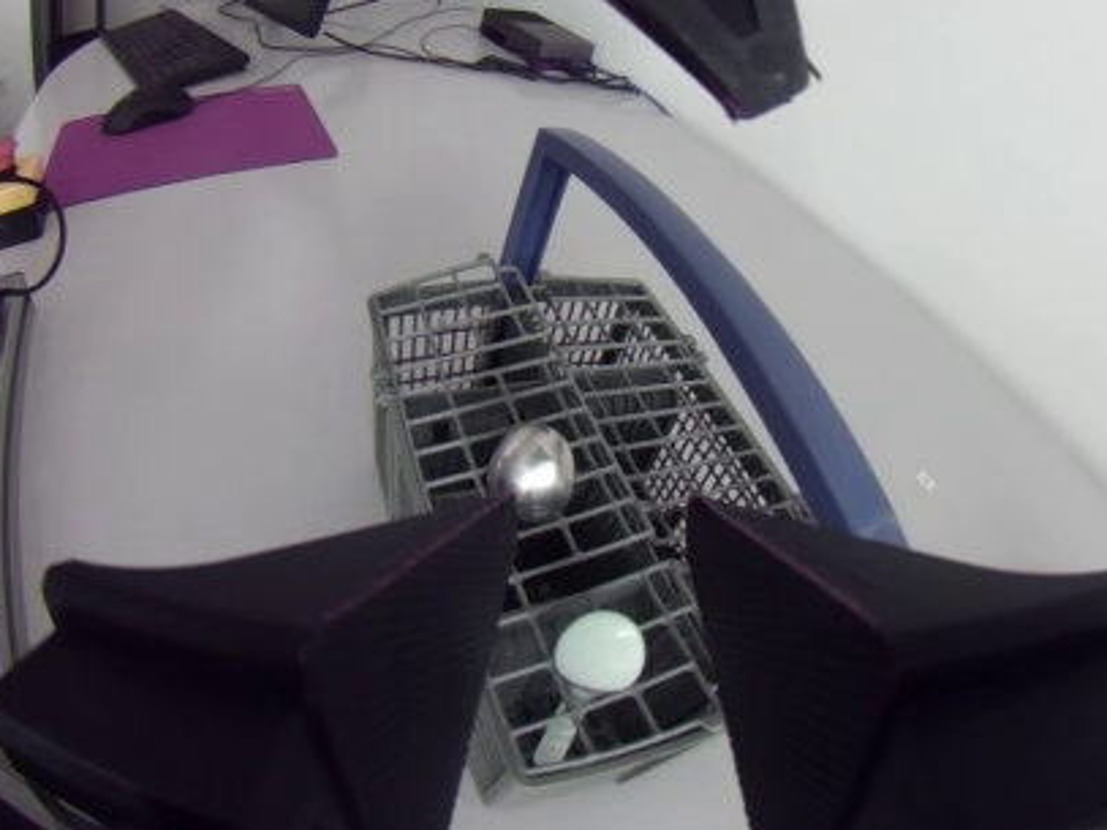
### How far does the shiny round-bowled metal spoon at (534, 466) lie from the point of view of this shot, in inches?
7.8 inches

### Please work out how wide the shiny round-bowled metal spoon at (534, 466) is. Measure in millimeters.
28 millimeters

